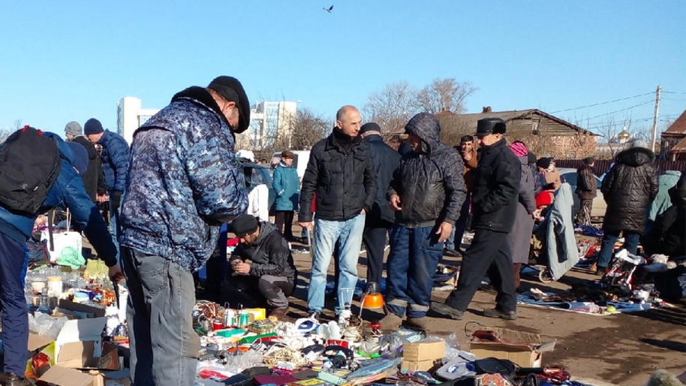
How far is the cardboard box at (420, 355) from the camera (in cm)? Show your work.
Opposite edges: (402, 356), (444, 356)
True size ~ 32.6 cm
Apparent size = 444 - 402 = 42 px
Focal length ~ 760 px
Depth = focal length * true size / apparent size = 760 * 32.6 / 42 = 589.9 cm
